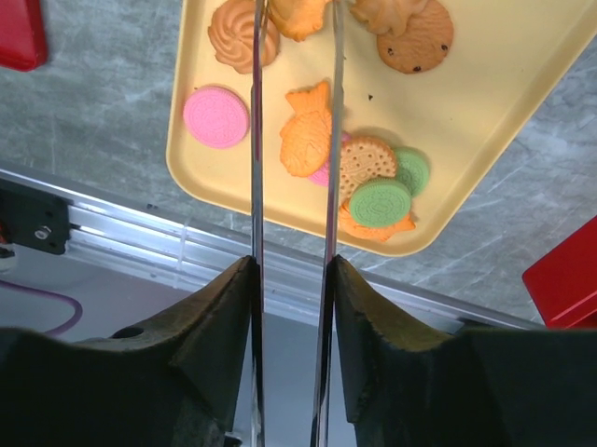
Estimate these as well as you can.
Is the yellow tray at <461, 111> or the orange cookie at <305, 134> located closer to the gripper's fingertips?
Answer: orange cookie
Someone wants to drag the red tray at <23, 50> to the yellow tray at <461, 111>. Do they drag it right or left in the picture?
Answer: right
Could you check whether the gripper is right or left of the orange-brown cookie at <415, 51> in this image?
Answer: left
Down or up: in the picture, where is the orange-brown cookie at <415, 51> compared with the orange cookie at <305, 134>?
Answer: up
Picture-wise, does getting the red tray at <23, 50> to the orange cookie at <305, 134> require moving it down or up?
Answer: down
